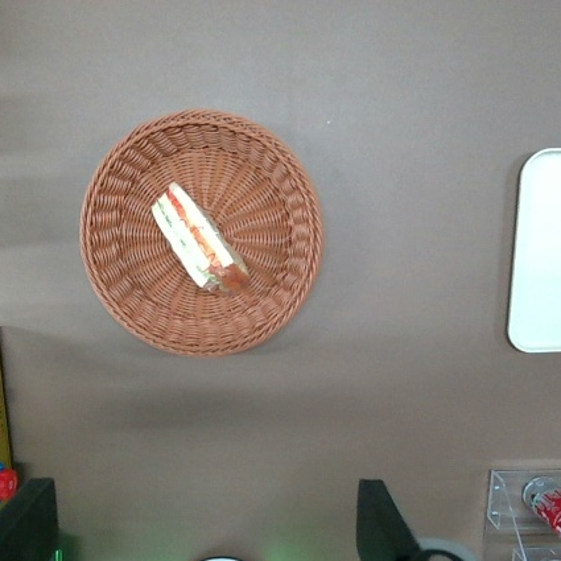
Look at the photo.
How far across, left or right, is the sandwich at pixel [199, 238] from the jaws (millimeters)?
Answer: 40 millimeters to the left.
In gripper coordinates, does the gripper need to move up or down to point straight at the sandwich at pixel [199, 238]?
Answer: Up.
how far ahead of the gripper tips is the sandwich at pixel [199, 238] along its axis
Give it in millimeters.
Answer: Approx. 424 millimeters.
